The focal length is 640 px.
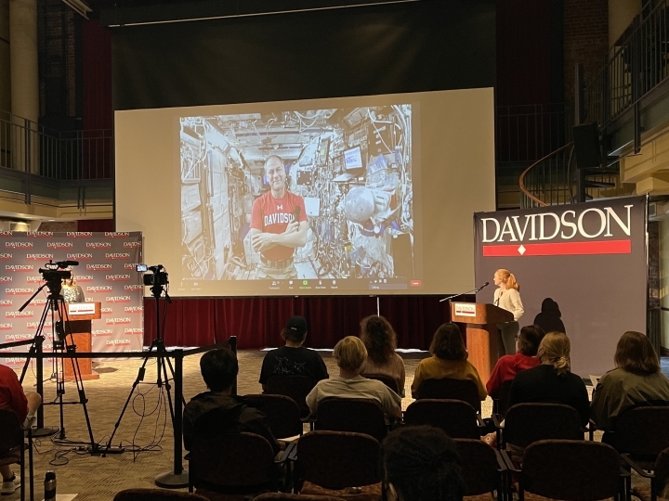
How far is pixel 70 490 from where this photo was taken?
13.5 feet

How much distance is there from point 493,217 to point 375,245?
5.15 feet

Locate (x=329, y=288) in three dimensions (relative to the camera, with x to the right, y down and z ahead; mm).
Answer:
(-74, 515, 8735)

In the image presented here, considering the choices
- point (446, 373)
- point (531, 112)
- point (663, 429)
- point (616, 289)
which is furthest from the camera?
point (531, 112)

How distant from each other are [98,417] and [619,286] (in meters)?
5.66

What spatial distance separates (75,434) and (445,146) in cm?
569

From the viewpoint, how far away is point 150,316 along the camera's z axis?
12.2 meters

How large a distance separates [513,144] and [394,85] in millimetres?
2907

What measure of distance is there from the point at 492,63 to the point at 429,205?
87.2 inches

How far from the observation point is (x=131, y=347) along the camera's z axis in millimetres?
9546

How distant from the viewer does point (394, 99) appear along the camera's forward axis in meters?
8.66

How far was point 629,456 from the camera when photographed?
11.5 feet

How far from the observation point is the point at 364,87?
9262 mm

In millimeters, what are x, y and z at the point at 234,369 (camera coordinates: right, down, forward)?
(-496, 592, 3142)

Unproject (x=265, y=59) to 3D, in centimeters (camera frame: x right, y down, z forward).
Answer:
(-103, -283, 943)

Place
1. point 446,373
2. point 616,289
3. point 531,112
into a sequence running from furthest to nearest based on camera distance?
point 531,112
point 616,289
point 446,373

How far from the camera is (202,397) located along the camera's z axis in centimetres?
305

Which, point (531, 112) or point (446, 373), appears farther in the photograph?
point (531, 112)

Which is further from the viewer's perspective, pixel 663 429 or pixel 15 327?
pixel 15 327

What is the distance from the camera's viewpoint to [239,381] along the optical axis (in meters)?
8.32

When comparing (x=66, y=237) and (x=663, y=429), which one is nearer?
(x=663, y=429)

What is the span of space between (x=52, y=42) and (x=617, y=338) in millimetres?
11681

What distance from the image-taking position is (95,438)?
17.9ft
